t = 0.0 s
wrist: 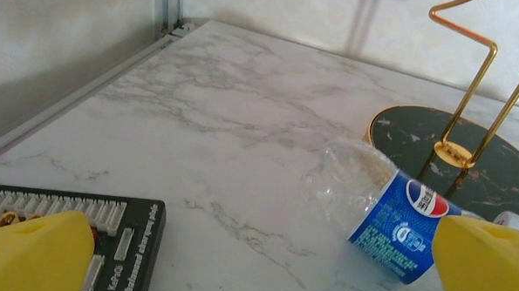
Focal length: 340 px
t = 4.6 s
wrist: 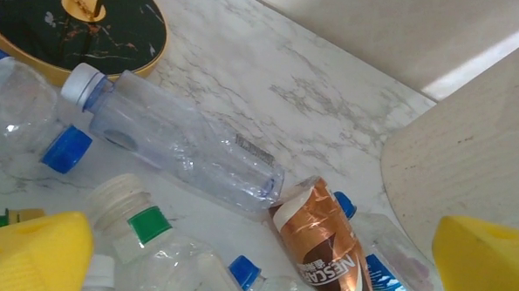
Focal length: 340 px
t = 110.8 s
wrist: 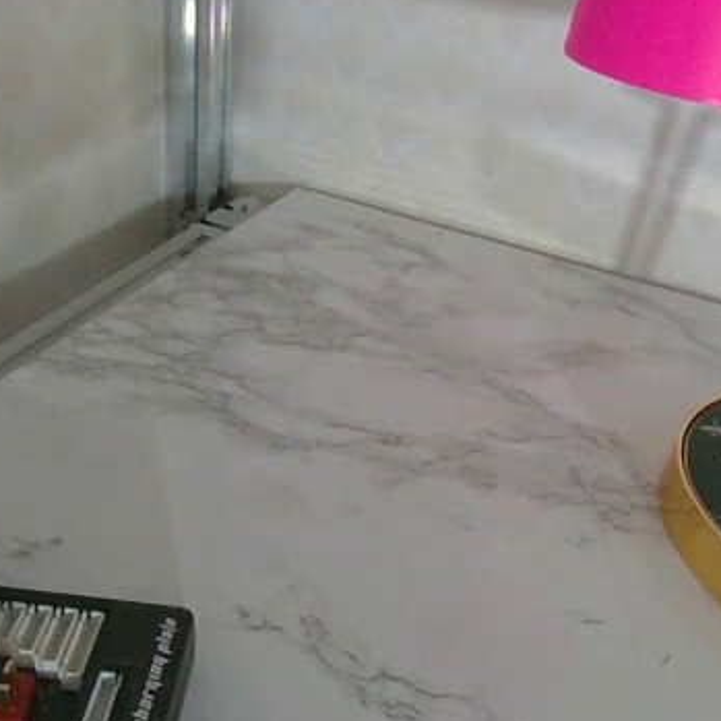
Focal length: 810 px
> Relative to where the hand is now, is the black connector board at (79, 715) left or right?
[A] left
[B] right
A
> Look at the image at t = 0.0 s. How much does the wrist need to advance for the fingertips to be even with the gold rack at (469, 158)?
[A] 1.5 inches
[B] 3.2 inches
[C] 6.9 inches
C
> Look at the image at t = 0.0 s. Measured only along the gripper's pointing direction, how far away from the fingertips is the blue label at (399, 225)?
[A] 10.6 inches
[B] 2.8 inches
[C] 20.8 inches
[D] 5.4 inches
B
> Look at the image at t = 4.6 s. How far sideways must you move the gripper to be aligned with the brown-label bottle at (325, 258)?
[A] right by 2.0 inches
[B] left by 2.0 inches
A
